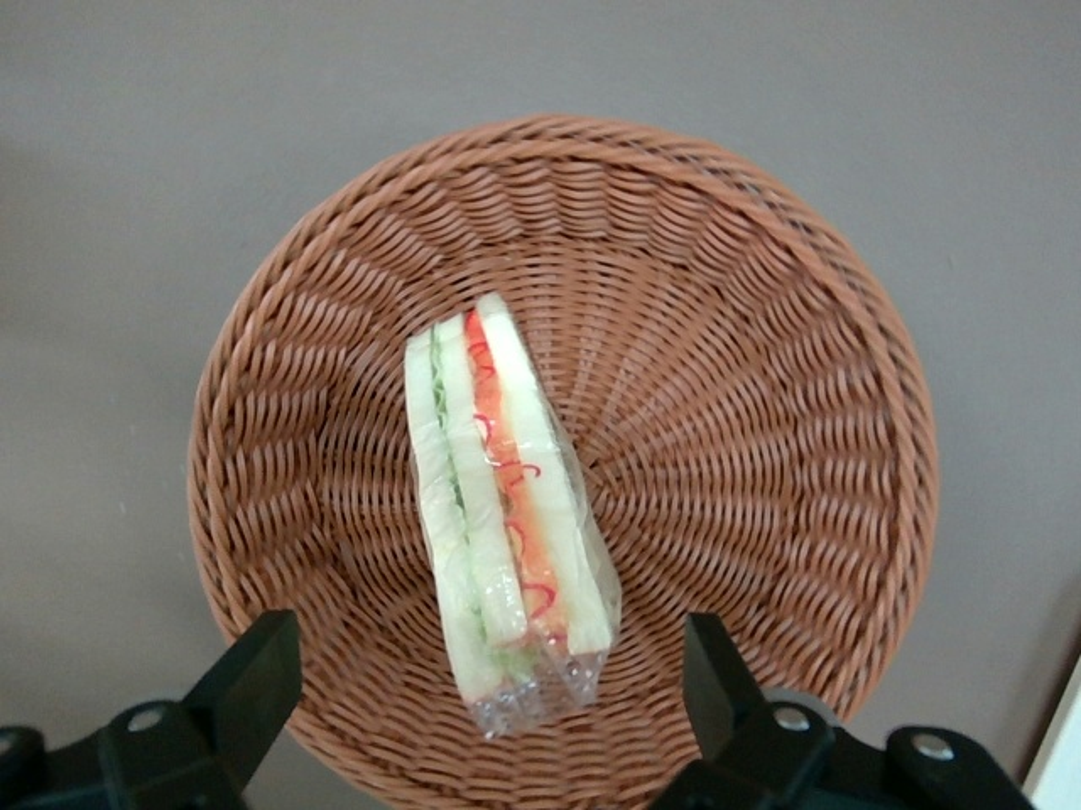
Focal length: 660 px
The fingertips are 14.8 cm off the tabletop.
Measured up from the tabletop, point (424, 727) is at 3.1 cm.
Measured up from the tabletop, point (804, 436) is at 1.7 cm.
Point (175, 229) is 0.0 cm above the tabletop.
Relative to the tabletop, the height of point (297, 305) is 4.3 cm.
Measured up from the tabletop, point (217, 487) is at 5.4 cm.
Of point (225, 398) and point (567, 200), point (567, 200) is lower.
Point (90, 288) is 0.0 cm above the tabletop.
